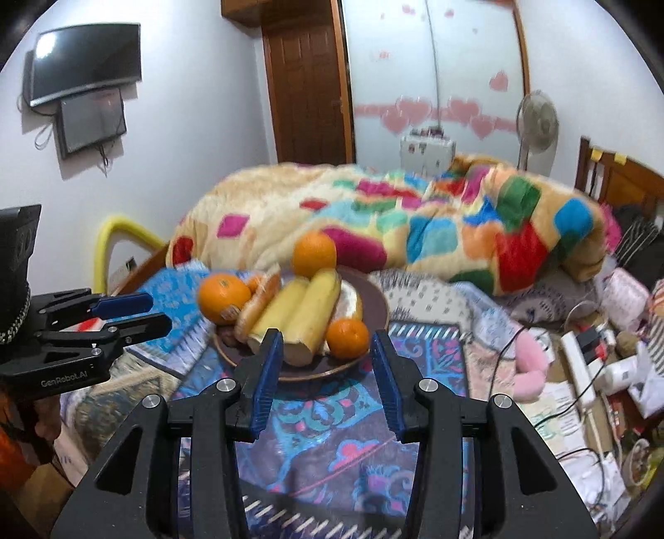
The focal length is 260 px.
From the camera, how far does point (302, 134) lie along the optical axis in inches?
96.49

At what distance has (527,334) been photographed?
38.6 cm

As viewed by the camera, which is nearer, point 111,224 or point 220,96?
point 111,224

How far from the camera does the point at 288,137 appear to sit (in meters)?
2.502

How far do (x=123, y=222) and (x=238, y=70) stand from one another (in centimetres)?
185.6

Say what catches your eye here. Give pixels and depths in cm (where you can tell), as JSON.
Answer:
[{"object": "bunched multicolour blanket", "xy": [415, 224], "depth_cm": 55.1}, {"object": "power strip", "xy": [581, 365]}, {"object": "dark brown plate", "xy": [376, 303], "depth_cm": 28.0}]

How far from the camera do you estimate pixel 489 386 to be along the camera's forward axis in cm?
32.4

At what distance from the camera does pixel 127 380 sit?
0.713 ft

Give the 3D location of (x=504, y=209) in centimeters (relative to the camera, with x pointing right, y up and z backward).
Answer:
(47.4, 17.3, -54.0)

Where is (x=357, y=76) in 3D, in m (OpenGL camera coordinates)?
(0.252, 1.536, -1.543)

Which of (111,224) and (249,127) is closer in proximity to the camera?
(111,224)

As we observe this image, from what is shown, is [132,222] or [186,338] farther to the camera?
[132,222]

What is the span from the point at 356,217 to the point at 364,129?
5.153 ft

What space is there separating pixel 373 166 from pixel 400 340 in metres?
1.953

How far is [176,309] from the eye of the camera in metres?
0.335

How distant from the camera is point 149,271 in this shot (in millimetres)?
676

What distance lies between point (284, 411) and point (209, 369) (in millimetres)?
99

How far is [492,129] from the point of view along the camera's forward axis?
1.435 m
